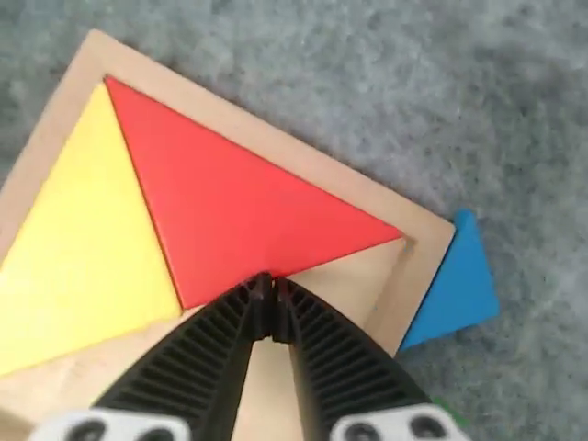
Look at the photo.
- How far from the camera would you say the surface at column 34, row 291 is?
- 12.2 cm
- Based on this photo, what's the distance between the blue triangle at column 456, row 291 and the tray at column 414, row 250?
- 2.0 cm
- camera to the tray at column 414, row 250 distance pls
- 13.1 cm
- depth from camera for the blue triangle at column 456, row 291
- 13.4 cm
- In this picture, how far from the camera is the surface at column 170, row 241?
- 12.5 cm
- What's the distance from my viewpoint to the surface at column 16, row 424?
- 12.2 cm
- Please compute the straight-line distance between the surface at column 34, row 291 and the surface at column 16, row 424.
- 3.9 cm
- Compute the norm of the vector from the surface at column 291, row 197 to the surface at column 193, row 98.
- 4.1 cm
